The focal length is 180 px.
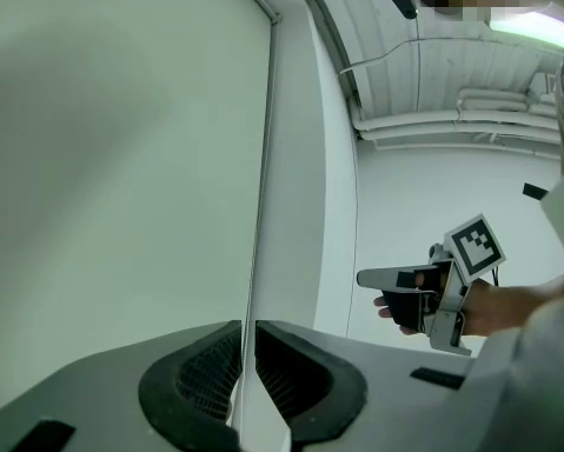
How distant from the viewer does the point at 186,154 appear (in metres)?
0.27

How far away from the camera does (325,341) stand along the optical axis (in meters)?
0.08

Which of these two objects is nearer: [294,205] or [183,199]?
[183,199]

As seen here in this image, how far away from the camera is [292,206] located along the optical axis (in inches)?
18.98

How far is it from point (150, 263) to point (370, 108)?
206.1 centimetres

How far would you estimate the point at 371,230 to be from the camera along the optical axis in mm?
1728

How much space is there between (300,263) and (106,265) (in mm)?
399

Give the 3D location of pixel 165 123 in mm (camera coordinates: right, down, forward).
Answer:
(-181, -173, 227)

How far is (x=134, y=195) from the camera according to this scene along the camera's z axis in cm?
18.7

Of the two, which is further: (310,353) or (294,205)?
(294,205)

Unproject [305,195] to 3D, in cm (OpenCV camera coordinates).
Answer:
(6.4, -8.0, 48.0)

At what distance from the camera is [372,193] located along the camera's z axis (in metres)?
1.78

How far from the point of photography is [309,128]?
515 mm

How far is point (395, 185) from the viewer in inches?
68.05

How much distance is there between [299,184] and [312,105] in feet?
0.94

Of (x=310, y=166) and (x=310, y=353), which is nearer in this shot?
(x=310, y=353)

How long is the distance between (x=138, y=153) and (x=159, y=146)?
0.127ft

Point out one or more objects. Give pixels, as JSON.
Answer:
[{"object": "chain", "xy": [265, 145]}]
